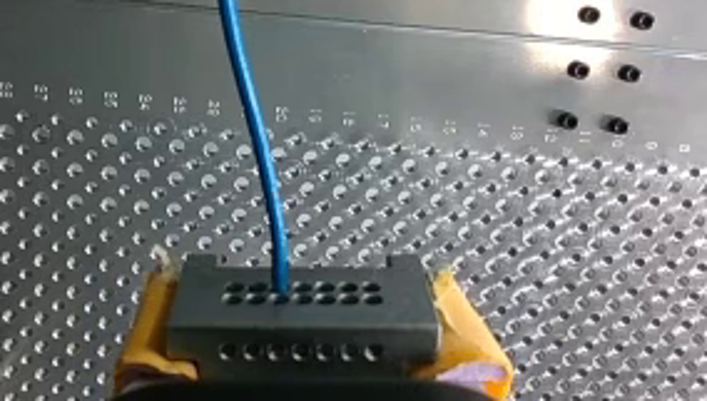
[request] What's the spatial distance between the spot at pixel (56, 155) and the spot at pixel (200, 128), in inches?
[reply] roughly 3.5 inches
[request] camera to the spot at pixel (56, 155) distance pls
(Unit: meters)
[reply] 0.433 meters from the camera.
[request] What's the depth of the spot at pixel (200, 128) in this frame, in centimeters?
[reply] Close to 43.6 centimeters.
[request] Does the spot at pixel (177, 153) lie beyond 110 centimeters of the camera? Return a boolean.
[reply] false
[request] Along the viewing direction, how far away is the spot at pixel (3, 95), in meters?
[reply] It's roughly 0.418 meters from the lens.
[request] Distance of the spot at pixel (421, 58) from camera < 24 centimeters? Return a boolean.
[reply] false
